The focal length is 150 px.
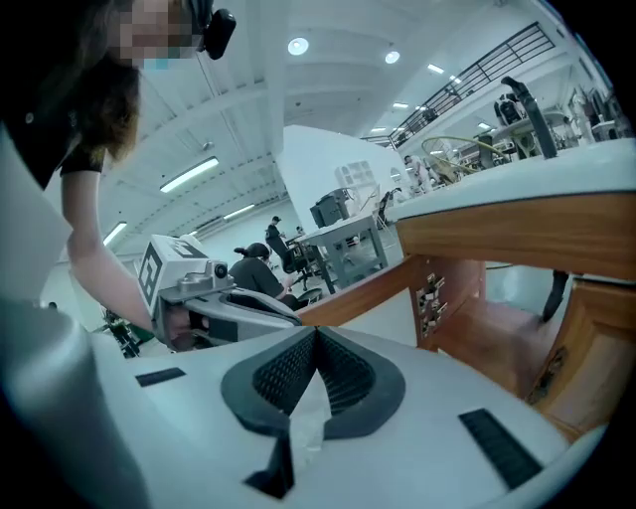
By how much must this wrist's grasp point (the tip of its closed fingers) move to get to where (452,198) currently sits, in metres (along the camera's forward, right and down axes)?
(0.046, 0.186, -0.126)

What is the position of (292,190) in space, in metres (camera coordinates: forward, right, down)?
(2.950, -0.503, -1.303)

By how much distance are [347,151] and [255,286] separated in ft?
14.080

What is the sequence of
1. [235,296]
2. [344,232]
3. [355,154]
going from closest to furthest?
1. [235,296]
2. [344,232]
3. [355,154]

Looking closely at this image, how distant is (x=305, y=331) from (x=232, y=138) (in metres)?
3.159

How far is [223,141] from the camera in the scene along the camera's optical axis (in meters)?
1.977

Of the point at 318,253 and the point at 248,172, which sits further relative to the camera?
the point at 248,172

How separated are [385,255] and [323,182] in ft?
9.948

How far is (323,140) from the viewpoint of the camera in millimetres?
3503

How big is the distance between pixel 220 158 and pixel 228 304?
345.3 centimetres

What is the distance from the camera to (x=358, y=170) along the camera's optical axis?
12.315 feet

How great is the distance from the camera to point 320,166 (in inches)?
136.28

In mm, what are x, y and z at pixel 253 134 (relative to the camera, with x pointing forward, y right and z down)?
(2176, -1137, -2140)

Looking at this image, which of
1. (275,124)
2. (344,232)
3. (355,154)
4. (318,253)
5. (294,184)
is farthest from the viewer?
(355,154)

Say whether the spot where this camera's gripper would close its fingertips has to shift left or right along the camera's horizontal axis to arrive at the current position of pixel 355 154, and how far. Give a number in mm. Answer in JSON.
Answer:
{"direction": "right", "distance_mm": 1086}

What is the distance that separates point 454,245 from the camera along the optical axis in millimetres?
174

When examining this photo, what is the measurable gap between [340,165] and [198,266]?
4.247 meters

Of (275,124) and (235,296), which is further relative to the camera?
(275,124)

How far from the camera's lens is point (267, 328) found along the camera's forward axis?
0.369 feet

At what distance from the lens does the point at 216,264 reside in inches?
6.54

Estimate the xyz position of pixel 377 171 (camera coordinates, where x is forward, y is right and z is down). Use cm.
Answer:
(390.3, 175.1, -239.2)

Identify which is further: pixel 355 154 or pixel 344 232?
pixel 355 154

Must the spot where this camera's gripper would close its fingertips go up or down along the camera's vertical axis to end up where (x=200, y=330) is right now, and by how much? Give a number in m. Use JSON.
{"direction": "down", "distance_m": 0.025}

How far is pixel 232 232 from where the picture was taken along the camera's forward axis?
492.7 cm

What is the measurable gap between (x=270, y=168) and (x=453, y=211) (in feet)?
14.562

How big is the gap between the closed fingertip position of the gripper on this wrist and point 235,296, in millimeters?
106

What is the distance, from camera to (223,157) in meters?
2.381
